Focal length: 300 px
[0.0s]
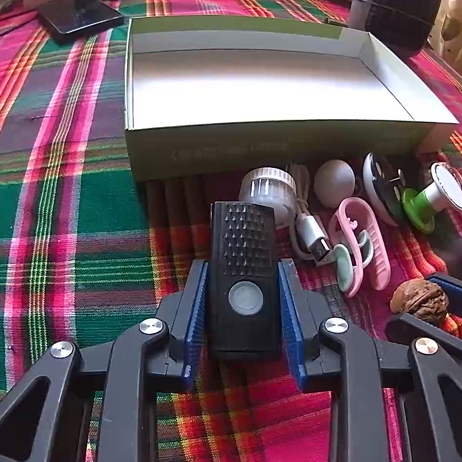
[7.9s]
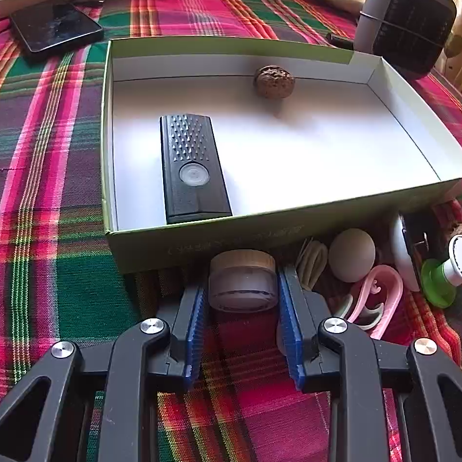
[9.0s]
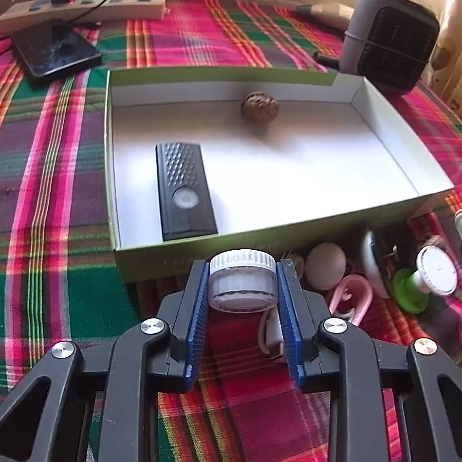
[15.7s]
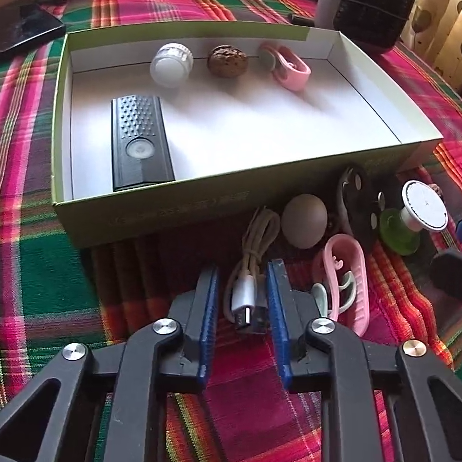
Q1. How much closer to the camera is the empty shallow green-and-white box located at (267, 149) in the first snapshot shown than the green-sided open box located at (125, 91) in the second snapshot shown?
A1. 3 cm

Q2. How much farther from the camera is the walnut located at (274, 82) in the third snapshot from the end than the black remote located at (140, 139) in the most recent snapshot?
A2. 6 cm

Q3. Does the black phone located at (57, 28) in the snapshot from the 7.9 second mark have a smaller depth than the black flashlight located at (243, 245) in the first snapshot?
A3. no

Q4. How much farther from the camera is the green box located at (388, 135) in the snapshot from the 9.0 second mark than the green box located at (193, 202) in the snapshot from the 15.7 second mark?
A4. 14 cm

